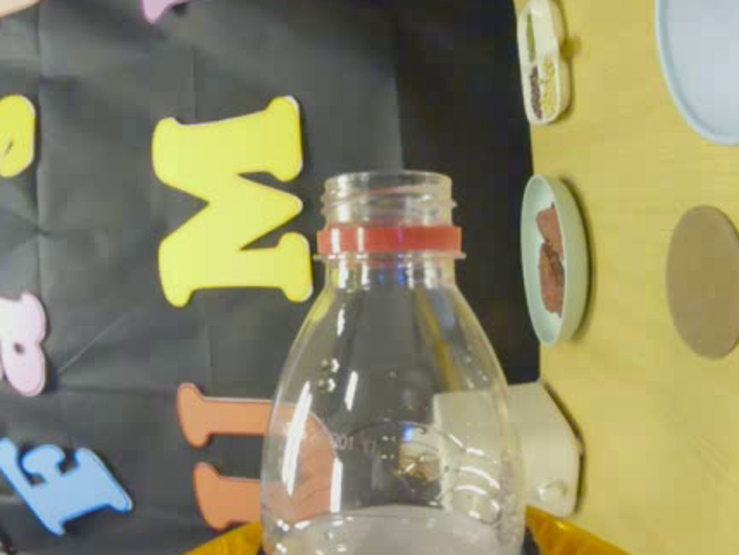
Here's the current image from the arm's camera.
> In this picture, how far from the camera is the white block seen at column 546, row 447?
Approximately 55.3 centimetres.
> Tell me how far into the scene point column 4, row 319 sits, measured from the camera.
Approximately 100.6 centimetres.
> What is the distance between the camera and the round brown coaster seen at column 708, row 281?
Approximately 32.0 centimetres.
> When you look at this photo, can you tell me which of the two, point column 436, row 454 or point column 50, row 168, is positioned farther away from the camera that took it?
Point column 50, row 168.
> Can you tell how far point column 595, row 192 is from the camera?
Approximately 54.9 centimetres.
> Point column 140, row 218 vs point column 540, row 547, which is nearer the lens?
Point column 540, row 547.
